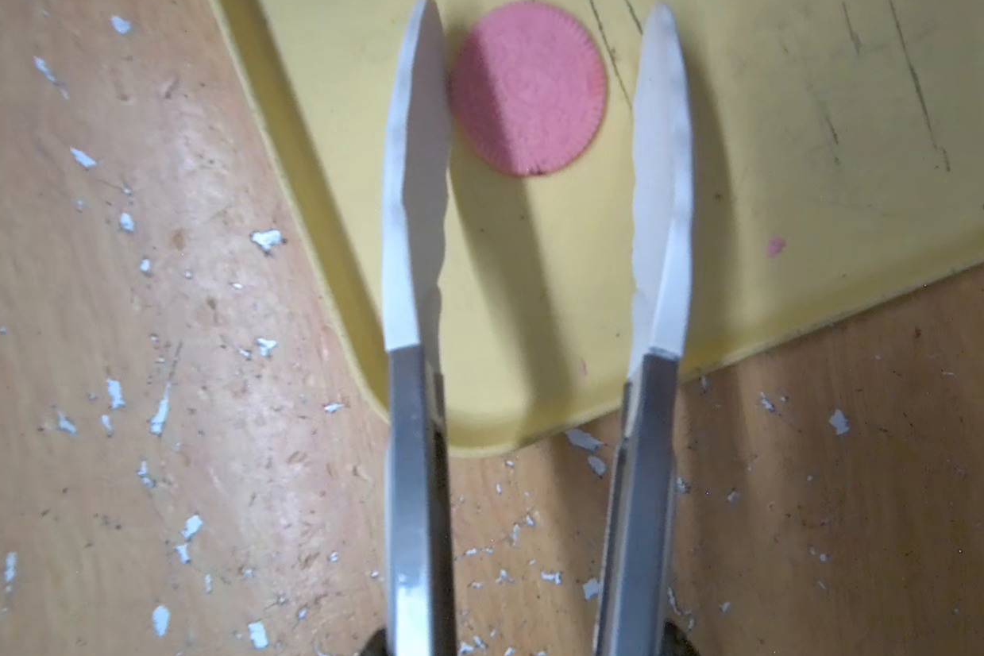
- Quick one: is the pink cookie at <526, 78> under 0.7 in wide? Yes or no?
= No.
